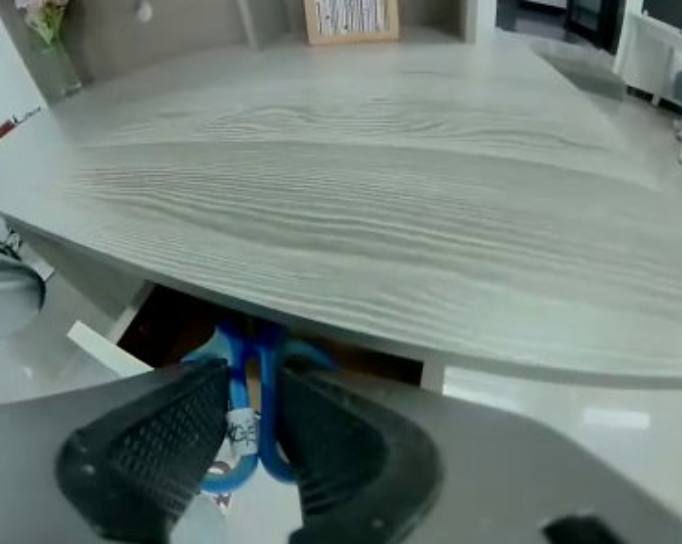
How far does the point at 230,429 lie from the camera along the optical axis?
0.11 m

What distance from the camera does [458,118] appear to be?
138mm

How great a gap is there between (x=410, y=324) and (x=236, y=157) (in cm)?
11.0

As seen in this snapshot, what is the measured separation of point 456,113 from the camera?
0.466 feet

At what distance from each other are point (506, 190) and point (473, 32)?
26.2 cm

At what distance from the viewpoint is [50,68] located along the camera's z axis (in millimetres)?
293

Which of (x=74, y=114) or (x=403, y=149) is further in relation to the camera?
(x=74, y=114)

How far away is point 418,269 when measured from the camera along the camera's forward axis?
85mm

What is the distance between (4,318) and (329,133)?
171mm

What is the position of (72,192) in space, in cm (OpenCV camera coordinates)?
(-16.7, -4.7, 11.7)

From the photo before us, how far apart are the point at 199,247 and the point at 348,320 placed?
0.189 feet

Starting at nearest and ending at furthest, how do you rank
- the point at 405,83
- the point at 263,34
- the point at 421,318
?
the point at 421,318 → the point at 405,83 → the point at 263,34

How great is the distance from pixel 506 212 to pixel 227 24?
20.53 inches

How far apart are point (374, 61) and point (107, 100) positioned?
36.0 cm

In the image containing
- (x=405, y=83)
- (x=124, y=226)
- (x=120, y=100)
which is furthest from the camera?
(x=120, y=100)

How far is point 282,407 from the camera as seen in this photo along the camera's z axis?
110 millimetres

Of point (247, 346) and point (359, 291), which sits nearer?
point (359, 291)

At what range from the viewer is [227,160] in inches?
4.82

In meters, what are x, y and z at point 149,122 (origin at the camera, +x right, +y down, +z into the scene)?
(-0.150, -0.122, 0.168)

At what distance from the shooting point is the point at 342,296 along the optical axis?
3.13 inches

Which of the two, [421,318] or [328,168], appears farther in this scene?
[328,168]

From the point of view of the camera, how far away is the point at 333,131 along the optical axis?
133 mm

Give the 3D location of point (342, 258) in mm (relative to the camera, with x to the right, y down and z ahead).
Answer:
(1, -4, 87)
